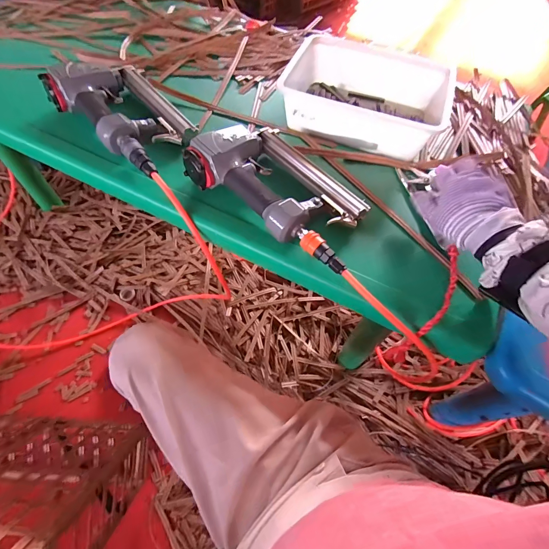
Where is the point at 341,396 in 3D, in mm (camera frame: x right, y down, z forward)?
(165, 298, 776)

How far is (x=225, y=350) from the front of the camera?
840 millimetres

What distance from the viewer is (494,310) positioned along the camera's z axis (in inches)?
15.79

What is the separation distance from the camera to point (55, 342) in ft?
2.782

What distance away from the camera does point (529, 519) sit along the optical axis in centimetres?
15.0

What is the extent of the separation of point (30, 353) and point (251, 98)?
0.830 meters

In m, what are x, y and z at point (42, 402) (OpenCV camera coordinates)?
(-0.559, 0.308, 0.767)

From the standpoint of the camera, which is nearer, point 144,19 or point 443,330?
point 443,330

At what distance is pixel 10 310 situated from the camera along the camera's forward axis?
0.895m

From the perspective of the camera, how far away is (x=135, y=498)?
0.656 metres

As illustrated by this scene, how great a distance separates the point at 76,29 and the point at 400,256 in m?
0.849

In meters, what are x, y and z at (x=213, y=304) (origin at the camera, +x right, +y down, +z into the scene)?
(-0.166, 0.082, 0.873)

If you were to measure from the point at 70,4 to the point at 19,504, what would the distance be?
1018 mm

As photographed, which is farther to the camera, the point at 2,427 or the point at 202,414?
the point at 2,427

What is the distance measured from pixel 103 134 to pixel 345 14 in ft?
6.553

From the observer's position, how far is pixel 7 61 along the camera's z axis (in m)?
0.625

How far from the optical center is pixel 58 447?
62.9 centimetres

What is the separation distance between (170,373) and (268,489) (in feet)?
0.572

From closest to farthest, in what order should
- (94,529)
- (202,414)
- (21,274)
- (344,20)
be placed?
(202,414)
(94,529)
(21,274)
(344,20)

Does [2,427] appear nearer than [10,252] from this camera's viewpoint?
Yes

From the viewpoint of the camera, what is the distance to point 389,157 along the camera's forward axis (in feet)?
1.769

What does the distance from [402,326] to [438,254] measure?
130 mm

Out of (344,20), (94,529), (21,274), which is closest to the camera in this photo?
(94,529)
